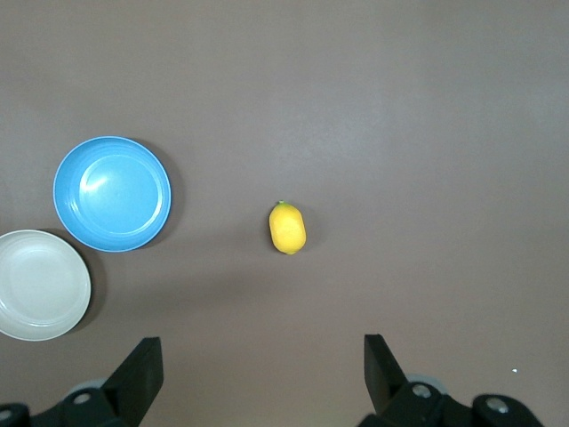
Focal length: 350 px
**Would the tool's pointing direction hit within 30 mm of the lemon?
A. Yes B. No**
A.

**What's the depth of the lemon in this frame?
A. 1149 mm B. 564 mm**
B.

